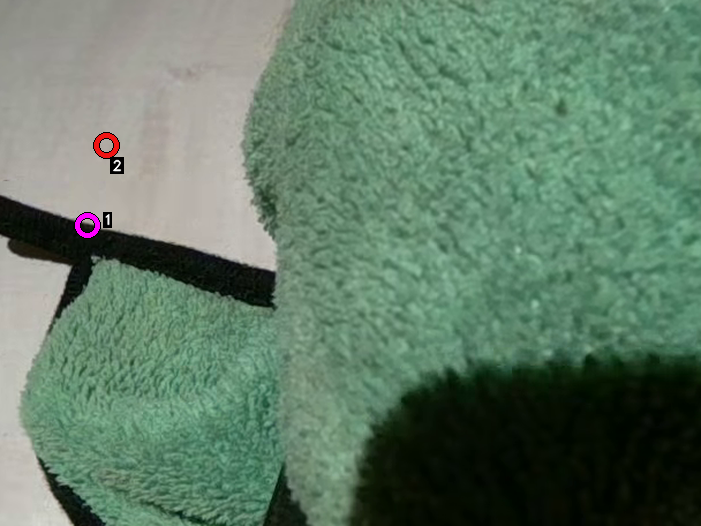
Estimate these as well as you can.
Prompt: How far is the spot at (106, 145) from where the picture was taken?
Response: about 6.9 inches

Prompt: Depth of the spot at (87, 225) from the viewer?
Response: about 6.4 inches

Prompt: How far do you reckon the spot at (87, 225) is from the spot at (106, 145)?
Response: about 0.9 inches

